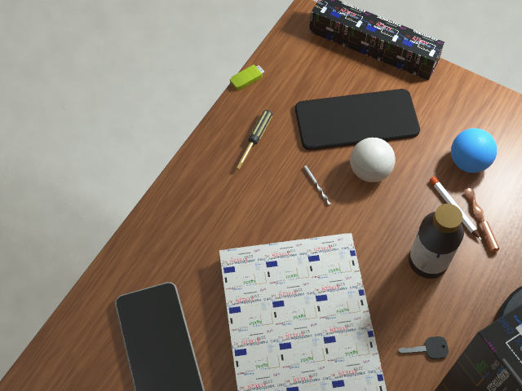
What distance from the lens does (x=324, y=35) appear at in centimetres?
112.4

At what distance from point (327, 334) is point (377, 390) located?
0.08 meters

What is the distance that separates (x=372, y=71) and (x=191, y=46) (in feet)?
3.65

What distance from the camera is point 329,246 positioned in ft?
3.11

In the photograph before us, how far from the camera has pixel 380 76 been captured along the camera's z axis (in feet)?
3.60

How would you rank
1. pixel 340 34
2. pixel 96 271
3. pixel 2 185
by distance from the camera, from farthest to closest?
1. pixel 2 185
2. pixel 340 34
3. pixel 96 271

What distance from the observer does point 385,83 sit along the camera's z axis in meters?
1.09

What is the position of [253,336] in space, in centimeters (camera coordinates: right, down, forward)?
(-0.9, 16.1, 89.4)

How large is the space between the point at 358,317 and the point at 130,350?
264 mm

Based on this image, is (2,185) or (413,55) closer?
(413,55)

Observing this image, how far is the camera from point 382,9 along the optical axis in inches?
86.46

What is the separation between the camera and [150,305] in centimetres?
92.7

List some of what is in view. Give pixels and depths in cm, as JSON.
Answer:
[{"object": "pencil", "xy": [449, 199], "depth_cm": 99.3}, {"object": "box", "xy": [376, 37], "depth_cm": 107.5}]

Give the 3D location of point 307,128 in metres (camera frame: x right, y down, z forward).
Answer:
(0.062, -0.089, 1.046)

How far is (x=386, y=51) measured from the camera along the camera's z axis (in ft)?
3.57

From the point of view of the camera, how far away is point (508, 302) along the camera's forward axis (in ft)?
2.95

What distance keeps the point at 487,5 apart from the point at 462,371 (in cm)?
165.9

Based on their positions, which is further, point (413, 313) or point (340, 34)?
point (340, 34)
